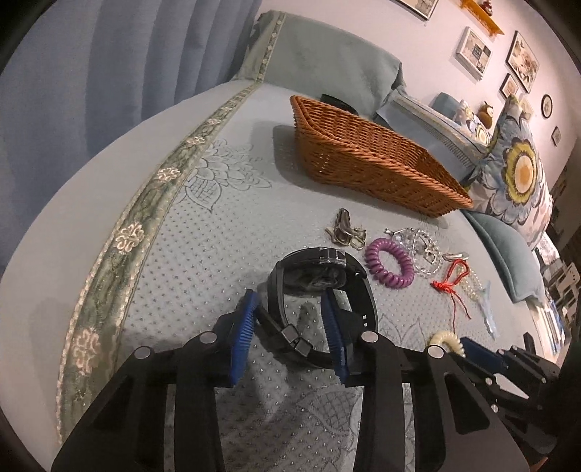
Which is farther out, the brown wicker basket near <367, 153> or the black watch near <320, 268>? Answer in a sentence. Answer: Given the brown wicker basket near <367, 153> and the black watch near <320, 268>, the farther one from the lens is the brown wicker basket.
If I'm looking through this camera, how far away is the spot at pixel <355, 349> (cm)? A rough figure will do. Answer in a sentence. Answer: The spot at pixel <355, 349> has a depth from the camera of 7 cm.
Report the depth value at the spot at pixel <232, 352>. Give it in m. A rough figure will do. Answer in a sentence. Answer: Looking through the camera, the spot at pixel <232, 352> is about 0.07 m away.
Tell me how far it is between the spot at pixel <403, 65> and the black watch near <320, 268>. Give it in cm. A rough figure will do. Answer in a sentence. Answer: The vector from the spot at pixel <403, 65> to the black watch near <320, 268> has a length of 151 cm.
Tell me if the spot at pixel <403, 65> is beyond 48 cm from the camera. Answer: yes
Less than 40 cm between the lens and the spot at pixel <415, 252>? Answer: yes
